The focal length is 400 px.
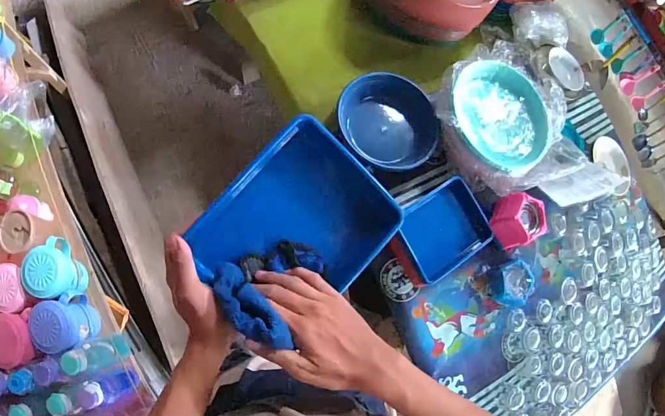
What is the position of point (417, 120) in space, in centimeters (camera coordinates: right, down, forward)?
(23.4, -23.1, 104.8)

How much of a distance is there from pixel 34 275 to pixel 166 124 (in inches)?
44.24

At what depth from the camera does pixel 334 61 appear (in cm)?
116.3

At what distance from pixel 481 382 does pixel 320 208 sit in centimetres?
83.0

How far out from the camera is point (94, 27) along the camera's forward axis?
1681mm

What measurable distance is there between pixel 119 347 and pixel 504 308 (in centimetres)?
94.5

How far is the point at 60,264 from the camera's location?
627 mm

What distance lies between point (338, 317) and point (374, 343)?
4.7 centimetres

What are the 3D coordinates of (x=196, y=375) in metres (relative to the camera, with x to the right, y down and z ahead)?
(-0.142, 0.183, 0.390)

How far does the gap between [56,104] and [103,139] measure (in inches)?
12.67

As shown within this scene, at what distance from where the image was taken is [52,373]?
21.17 inches

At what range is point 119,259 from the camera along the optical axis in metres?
1.29

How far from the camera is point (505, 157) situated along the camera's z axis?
37.35 inches

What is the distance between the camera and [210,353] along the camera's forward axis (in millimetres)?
397

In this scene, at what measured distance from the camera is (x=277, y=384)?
1.519 feet

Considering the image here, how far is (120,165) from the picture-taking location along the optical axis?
4.490 feet

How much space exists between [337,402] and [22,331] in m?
0.60

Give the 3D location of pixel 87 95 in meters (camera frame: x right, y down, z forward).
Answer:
(-0.962, -0.475, 1.356)
